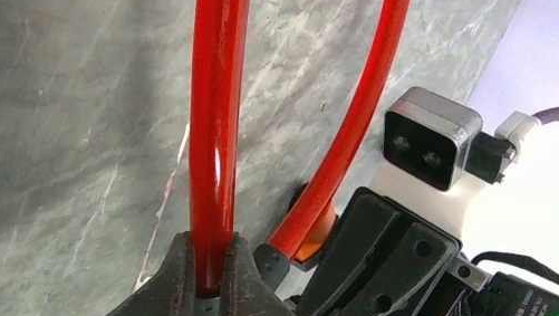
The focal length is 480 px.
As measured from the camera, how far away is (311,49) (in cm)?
24.6

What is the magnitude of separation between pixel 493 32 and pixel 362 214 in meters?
0.456

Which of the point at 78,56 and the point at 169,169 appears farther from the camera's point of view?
the point at 169,169

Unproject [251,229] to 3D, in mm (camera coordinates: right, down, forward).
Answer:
(-17, 43, 285)

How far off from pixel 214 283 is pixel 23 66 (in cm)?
7.5

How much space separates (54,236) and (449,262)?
184 millimetres

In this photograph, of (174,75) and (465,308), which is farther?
(465,308)

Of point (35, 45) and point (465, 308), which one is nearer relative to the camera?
point (35, 45)

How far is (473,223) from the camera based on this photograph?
259 mm

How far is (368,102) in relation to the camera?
217mm

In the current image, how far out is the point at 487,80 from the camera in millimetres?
743

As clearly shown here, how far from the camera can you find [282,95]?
243 mm

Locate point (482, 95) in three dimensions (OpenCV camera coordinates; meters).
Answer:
(0.299, -0.091, 0.747)

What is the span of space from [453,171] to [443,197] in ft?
0.058

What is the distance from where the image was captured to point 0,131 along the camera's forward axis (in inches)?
4.78

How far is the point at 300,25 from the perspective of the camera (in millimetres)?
225

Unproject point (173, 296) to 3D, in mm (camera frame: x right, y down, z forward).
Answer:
(-21, 27, 90)

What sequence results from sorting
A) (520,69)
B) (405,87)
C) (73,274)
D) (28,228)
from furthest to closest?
(520,69), (405,87), (73,274), (28,228)

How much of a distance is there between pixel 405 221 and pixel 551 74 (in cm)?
57.3

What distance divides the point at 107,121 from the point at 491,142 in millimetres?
178

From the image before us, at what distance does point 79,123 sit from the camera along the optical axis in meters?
0.143

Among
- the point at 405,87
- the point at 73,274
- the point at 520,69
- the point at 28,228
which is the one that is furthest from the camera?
the point at 520,69

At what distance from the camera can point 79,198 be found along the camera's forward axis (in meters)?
0.156
